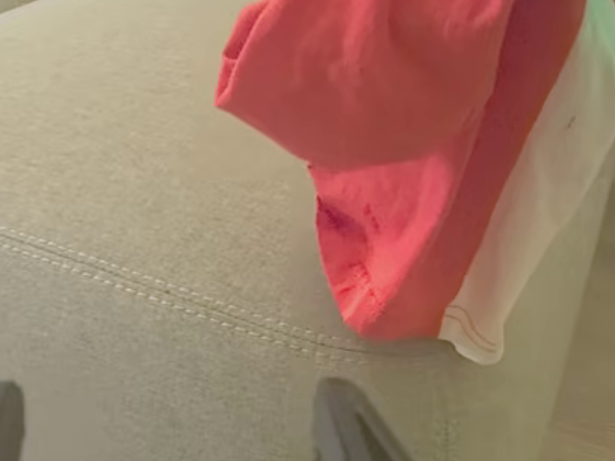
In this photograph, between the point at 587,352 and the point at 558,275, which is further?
the point at 587,352

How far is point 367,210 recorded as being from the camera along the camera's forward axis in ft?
0.969

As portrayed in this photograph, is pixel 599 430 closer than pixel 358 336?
No

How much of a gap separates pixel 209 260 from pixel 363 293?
0.086 meters

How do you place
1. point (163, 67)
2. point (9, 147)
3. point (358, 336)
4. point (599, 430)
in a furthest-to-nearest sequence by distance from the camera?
point (599, 430)
point (163, 67)
point (9, 147)
point (358, 336)

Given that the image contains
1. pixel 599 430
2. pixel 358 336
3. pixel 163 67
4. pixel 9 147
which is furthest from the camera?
pixel 599 430

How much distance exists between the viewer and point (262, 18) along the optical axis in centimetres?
21.9

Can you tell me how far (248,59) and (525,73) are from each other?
0.088 m

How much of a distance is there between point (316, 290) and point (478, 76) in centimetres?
16.0

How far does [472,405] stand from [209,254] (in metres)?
0.141

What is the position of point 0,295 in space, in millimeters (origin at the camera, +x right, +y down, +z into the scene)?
(-163, 34, 375)

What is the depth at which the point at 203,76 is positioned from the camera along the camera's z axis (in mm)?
495

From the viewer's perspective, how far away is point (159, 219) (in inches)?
14.71

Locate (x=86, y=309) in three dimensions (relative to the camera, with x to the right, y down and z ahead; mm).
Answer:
(-111, 39, 359)

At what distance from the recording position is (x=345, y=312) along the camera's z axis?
316mm

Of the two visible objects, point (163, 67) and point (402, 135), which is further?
point (163, 67)

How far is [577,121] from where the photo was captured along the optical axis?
0.871 feet

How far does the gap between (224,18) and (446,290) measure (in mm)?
366

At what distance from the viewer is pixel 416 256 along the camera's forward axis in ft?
0.926

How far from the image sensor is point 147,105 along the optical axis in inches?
18.00

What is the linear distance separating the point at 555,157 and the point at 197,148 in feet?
0.682

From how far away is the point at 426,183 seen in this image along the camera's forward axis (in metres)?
0.269

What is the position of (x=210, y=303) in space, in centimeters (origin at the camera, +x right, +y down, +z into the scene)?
(-4.6, 3.4, 34.6)
